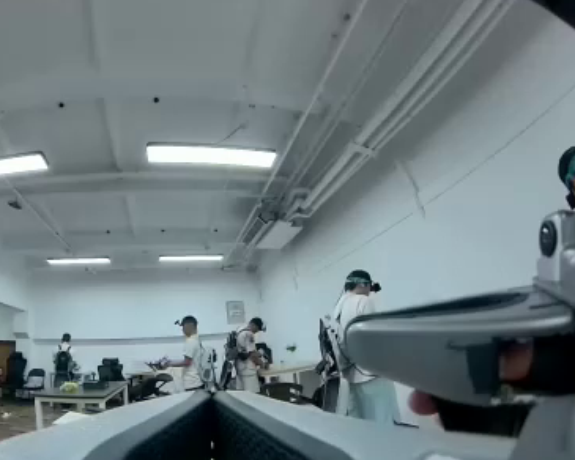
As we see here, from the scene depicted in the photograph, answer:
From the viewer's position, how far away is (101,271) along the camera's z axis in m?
4.21

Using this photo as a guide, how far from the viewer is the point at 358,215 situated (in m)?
3.26

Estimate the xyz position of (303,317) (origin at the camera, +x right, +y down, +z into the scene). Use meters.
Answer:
(0.325, 1.519, 4.111)

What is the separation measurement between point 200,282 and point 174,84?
424.3 centimetres

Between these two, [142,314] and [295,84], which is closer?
[295,84]

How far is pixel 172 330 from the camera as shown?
4.46 metres

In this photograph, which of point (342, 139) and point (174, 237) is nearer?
point (342, 139)

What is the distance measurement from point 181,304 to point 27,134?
4348mm

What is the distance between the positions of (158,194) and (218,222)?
4.590ft

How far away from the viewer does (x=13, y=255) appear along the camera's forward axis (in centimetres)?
273.3

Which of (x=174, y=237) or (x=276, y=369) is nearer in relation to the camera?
(x=276, y=369)

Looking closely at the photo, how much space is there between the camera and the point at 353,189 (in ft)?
11.03

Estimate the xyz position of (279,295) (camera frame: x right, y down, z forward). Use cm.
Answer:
(-12.9, 135.2, 491.3)

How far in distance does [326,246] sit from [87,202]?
3.83 metres

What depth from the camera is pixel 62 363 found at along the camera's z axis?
2.52 m

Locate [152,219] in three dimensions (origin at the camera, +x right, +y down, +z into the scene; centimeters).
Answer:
(-238.2, -25.6, 382.5)

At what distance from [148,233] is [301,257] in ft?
9.73

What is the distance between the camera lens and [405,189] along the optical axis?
2657 mm

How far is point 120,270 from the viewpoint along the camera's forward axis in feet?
14.55

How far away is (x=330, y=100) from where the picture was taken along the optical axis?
285.0cm

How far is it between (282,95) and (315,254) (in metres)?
2.38
